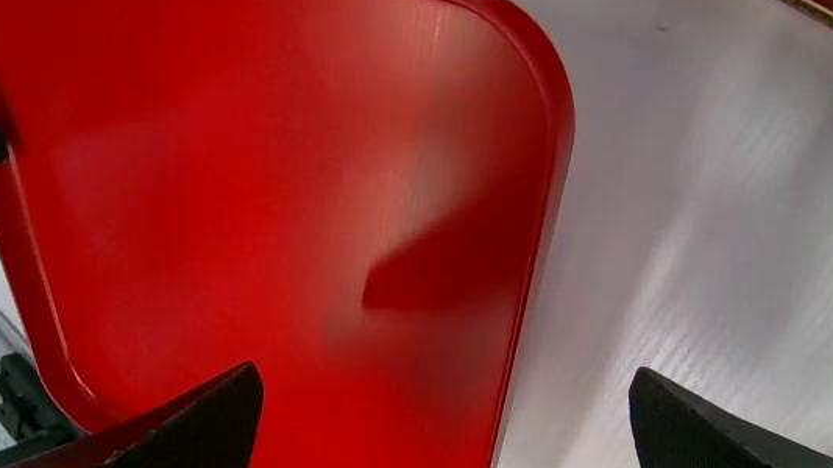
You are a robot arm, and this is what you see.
Lining my fingers up with the shallow red tray @ (287, 163) takes a sideways move of 3.9 cm to the left.
